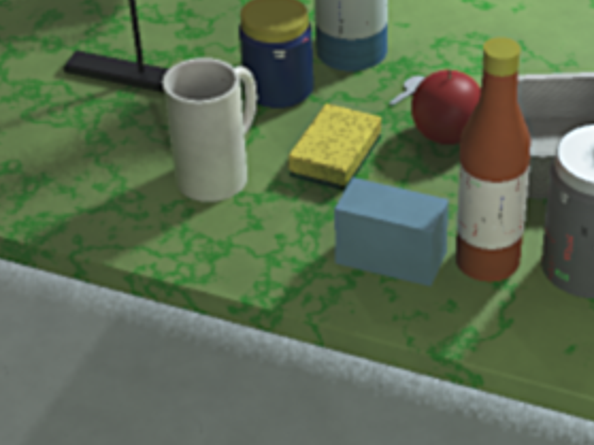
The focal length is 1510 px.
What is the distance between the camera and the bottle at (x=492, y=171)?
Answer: About 1.26m.
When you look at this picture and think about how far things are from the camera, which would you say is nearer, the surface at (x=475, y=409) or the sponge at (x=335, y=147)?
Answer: The sponge at (x=335, y=147).
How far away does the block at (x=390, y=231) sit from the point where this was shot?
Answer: About 1.32m.
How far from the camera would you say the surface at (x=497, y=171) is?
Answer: About 1.26m.
